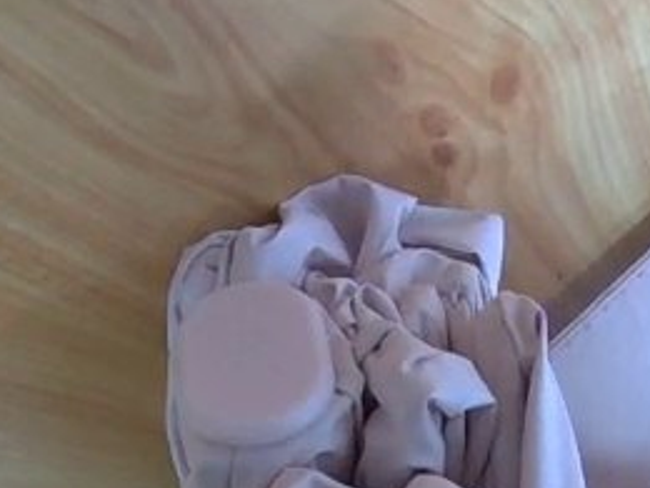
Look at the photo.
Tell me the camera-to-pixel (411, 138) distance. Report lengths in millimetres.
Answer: 134
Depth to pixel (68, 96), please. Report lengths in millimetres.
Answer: 109
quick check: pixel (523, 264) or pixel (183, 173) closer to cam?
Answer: pixel (183, 173)
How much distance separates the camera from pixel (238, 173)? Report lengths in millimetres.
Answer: 124
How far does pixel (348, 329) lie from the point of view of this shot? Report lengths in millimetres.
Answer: 114
